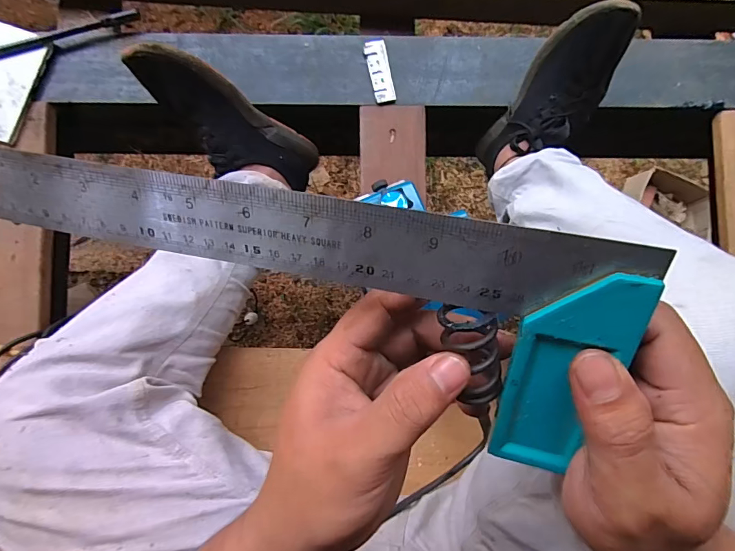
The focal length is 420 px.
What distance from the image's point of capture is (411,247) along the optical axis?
6.24 inches

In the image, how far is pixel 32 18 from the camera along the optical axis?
1.702m

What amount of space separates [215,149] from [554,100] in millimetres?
429

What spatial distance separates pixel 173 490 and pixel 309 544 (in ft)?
0.754

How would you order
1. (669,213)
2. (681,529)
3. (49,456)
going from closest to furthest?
(681,529)
(49,456)
(669,213)

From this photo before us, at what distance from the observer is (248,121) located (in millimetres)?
553

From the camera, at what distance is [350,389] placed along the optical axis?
7.40 inches

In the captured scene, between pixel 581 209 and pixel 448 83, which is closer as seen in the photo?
pixel 581 209

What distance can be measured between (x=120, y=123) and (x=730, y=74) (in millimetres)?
969

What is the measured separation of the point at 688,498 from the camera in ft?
0.483

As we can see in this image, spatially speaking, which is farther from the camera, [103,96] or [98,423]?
[103,96]

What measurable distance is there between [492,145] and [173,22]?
160.9cm

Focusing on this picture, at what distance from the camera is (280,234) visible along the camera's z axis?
17.2cm

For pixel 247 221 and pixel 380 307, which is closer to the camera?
pixel 247 221

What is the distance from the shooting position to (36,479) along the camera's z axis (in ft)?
1.067

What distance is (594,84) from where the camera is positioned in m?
0.503

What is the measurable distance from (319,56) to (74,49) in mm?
338

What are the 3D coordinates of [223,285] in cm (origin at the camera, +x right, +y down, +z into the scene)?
(-16.2, 1.1, 48.7)

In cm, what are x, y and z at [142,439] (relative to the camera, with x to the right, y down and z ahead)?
(-18.7, 13.7, 36.3)

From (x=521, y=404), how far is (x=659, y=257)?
3.13 inches

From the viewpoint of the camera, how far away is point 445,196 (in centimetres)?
156.4

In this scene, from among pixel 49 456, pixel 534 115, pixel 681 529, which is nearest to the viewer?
pixel 681 529

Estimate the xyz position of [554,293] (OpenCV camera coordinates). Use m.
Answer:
(0.068, 0.007, 0.152)
